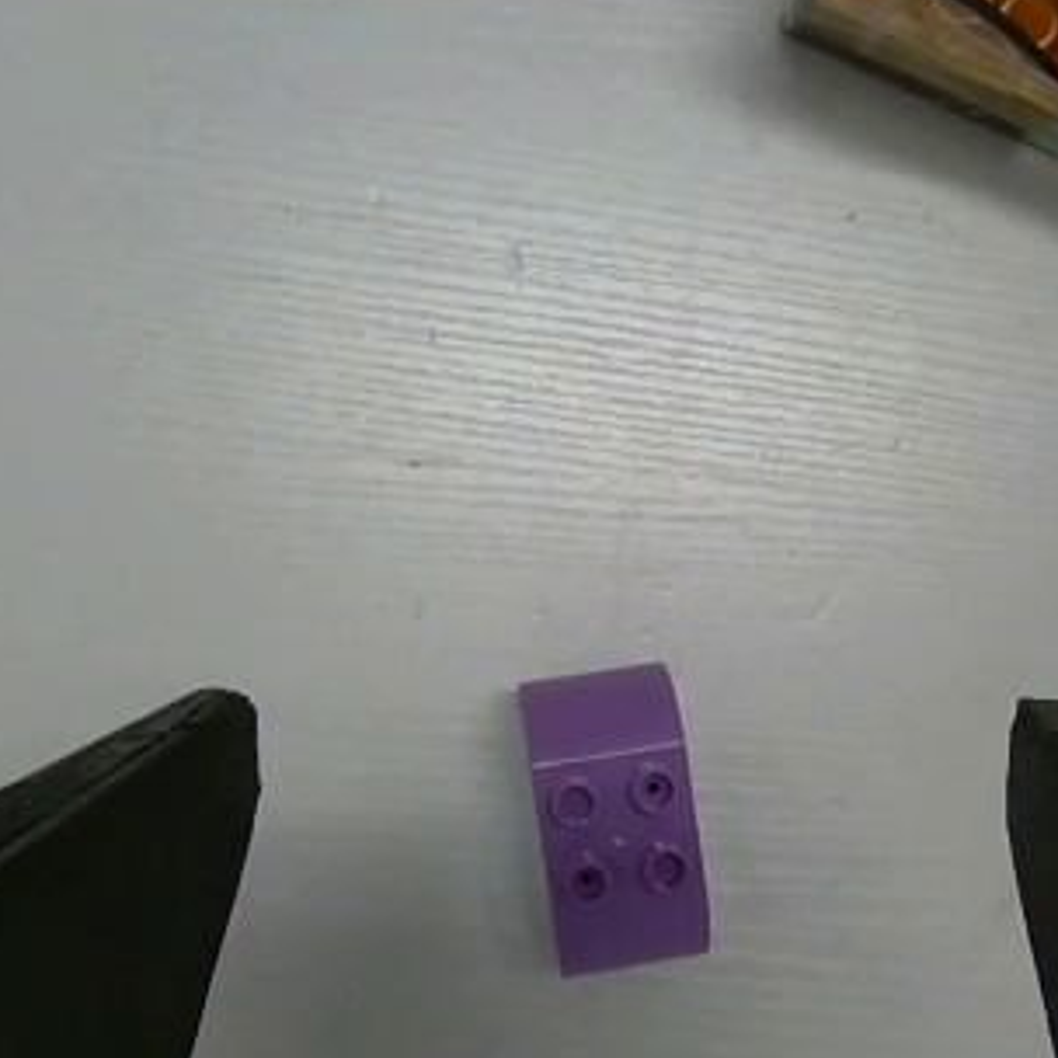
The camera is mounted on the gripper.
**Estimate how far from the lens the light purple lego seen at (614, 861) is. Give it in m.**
about 0.273 meters

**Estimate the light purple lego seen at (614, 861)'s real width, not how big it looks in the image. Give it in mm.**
about 31 millimeters

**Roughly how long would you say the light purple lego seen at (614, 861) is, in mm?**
about 60 millimeters

